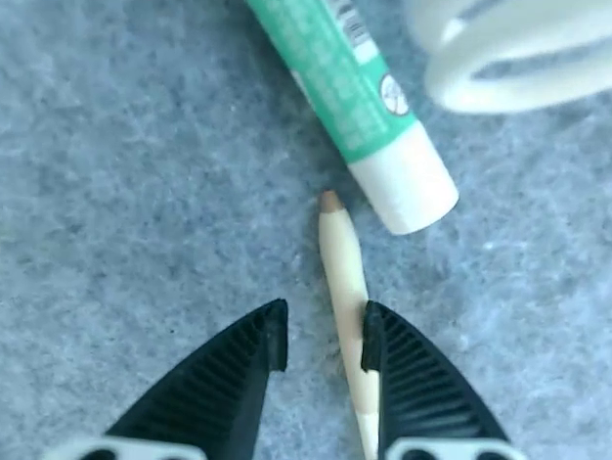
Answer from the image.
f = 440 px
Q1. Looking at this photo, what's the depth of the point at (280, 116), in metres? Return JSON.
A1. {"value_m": 0.113}

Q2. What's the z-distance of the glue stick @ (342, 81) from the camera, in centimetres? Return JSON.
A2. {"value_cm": 9.4}

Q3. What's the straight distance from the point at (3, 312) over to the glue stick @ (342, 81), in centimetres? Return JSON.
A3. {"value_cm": 11.9}

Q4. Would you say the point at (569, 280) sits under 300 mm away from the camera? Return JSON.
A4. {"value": true}

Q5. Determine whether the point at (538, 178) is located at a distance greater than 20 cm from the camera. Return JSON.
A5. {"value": false}

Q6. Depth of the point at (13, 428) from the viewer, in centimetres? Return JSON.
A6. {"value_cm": 14.7}

